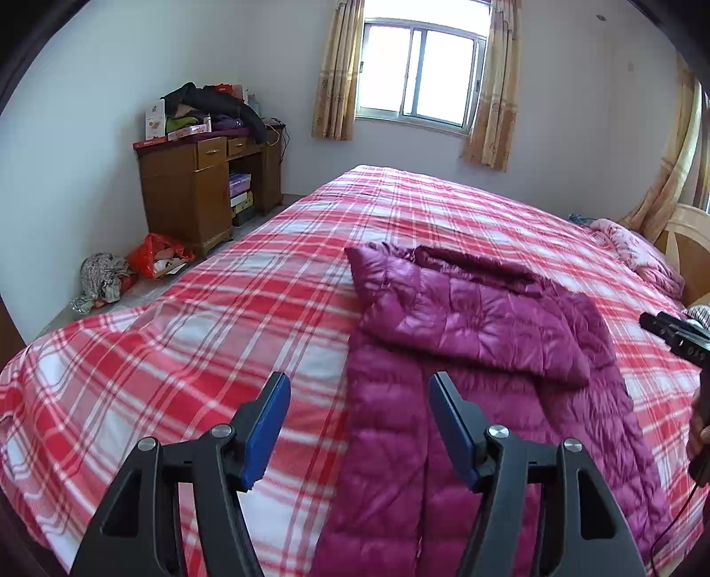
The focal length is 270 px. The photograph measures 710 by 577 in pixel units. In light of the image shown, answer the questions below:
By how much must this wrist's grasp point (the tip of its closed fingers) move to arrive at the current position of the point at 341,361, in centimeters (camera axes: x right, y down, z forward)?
(-1.6, 2.1, 14.7)

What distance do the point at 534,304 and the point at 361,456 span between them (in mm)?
334

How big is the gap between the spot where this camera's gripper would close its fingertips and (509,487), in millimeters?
90

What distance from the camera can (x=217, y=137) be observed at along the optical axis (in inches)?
48.23

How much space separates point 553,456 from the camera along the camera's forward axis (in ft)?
0.200

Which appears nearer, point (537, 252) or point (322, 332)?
point (322, 332)

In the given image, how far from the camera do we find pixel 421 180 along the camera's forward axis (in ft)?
3.825

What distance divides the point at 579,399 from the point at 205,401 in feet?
1.321

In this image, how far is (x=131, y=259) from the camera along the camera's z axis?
1.225m

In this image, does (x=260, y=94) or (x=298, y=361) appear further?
(x=260, y=94)

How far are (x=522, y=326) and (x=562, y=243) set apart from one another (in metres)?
0.759

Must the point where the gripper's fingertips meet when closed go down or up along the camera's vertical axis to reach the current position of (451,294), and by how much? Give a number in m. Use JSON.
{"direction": "up", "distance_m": 0.052}

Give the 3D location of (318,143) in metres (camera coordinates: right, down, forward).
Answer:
(-0.328, -1.379, 2.004)

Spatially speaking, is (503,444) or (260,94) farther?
(260,94)

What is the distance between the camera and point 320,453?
20.2 centimetres

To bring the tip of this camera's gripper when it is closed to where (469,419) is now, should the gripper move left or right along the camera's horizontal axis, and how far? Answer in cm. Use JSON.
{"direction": "right", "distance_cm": 3.7}

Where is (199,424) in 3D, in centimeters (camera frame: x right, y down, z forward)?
(-13.3, 9.9, 18.8)

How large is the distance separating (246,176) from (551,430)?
2.139 meters

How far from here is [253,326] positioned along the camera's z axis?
0.299 meters

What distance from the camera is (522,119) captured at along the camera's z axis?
1505mm

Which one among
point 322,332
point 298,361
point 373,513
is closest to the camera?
point 373,513

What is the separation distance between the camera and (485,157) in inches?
67.14

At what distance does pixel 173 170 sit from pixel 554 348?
178.9 centimetres

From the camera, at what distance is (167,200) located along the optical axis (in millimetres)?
1291

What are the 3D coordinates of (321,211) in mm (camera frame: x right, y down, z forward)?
(-88, -233, 633)

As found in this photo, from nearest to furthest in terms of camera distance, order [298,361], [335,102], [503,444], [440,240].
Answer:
[503,444] → [298,361] → [440,240] → [335,102]

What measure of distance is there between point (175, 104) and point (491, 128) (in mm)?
2186
